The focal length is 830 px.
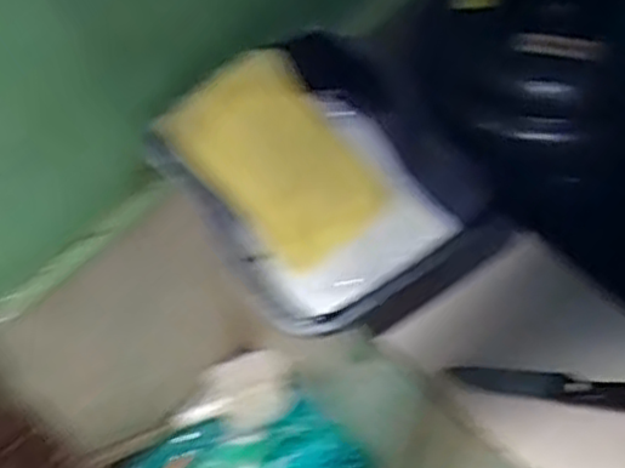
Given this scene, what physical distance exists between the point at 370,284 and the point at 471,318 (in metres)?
0.080

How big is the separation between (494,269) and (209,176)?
21.2 cm

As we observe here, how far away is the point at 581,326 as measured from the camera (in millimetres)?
580

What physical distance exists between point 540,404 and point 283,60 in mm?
290

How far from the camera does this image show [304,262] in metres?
0.577

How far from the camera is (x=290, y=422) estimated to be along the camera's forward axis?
0.885 metres

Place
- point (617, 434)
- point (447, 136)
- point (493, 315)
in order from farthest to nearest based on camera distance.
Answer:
1. point (447, 136)
2. point (493, 315)
3. point (617, 434)

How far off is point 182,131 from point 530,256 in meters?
0.262

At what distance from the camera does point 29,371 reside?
0.926 meters

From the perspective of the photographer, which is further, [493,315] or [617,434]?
[493,315]

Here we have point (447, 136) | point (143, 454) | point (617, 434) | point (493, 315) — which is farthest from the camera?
point (143, 454)

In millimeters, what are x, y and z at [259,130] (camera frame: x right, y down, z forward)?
(-37, -73, 584)

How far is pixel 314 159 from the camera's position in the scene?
592 millimetres

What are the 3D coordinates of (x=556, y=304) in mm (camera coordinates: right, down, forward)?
(173, 50, 589)

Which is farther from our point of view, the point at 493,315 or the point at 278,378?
the point at 278,378

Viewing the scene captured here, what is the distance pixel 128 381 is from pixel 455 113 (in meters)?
0.503

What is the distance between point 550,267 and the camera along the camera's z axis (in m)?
0.599

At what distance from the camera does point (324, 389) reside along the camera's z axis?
87.8 cm

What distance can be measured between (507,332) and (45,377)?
1.844 ft

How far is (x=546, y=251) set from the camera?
0.605 meters

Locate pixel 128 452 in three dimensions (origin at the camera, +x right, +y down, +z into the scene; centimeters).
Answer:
(-19.4, 23.0, 87.8)

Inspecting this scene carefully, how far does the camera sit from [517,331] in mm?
582

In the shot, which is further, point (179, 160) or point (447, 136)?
point (447, 136)
